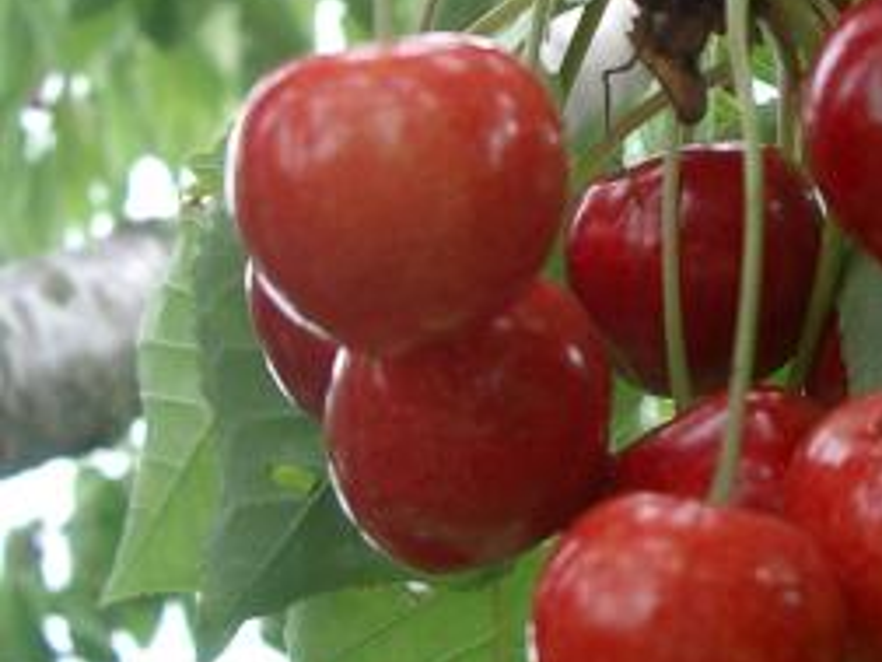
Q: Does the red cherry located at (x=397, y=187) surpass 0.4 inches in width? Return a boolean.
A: true
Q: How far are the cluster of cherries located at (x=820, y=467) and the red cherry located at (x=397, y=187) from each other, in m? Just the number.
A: 0.035
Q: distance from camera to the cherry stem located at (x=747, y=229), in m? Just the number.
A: 0.262
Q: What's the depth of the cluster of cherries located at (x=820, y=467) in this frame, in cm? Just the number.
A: 24.6
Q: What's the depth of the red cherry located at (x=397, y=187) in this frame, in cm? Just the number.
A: 24.7
